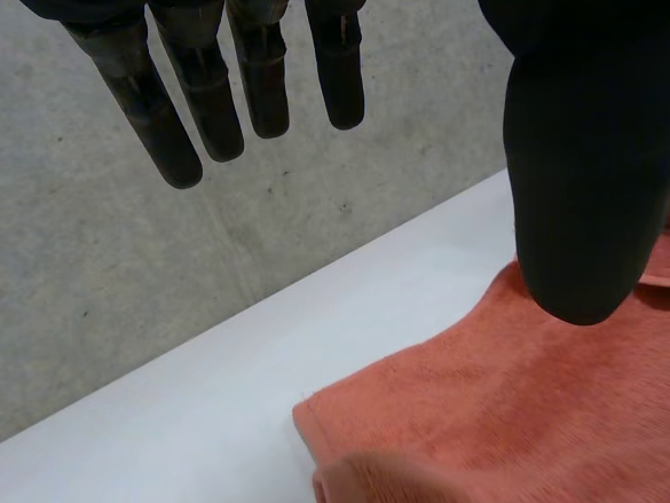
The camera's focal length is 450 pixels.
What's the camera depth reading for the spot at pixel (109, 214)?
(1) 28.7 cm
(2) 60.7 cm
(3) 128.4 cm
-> 2
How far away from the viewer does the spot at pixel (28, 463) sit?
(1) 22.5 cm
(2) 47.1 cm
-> 2
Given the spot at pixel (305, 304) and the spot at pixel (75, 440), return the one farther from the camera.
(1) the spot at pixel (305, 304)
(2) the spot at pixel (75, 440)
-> 1
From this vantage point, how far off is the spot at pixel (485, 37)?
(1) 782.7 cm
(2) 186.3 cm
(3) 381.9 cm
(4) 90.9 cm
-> 4
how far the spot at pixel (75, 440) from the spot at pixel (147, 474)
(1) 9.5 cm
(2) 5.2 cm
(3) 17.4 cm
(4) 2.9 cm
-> 3
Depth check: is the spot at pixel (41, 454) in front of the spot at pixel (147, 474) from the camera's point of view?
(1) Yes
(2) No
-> 2
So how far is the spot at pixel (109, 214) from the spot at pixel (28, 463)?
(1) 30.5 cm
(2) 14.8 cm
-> 1
